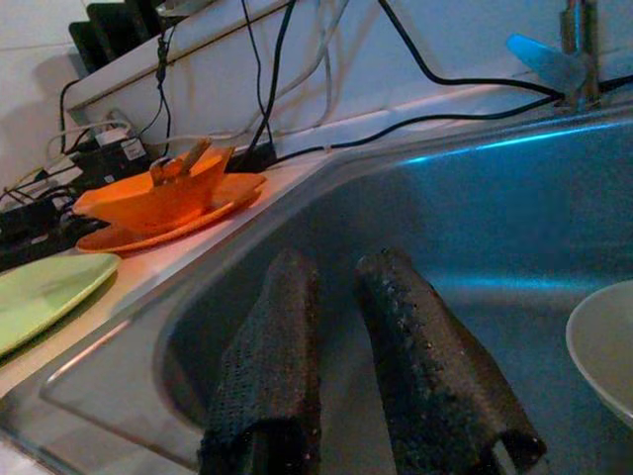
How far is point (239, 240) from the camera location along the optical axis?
0.357 m

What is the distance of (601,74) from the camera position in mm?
380

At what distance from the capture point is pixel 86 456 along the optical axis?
0.513 ft

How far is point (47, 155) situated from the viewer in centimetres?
80.6

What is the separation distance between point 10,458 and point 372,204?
34.7 centimetres

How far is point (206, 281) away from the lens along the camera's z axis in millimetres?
302

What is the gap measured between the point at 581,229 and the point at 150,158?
2.283 ft

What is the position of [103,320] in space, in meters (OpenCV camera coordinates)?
(-0.154, 0.064, 0.286)

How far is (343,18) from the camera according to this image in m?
0.475

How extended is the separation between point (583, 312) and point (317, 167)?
0.319m

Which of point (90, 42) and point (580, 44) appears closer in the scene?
point (580, 44)

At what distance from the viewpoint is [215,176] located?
0.431 metres

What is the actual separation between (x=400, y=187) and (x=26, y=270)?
0.418 metres

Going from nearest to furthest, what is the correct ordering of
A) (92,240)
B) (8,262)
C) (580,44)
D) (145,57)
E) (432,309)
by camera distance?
(432,309) → (580,44) → (92,240) → (8,262) → (145,57)

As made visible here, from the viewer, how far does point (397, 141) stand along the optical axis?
47.9 centimetres

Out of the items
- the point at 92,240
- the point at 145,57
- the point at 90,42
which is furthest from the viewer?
the point at 90,42

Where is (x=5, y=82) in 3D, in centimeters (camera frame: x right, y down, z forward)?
(-60.3, -29.3, 76.4)

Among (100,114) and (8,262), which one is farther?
(100,114)

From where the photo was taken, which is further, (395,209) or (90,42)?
(90,42)

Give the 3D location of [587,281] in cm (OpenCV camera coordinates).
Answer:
(25.6, 4.6, 36.5)

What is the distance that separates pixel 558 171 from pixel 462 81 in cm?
13.8

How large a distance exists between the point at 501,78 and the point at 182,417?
16.84 inches

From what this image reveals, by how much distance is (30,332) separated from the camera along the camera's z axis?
28.3cm
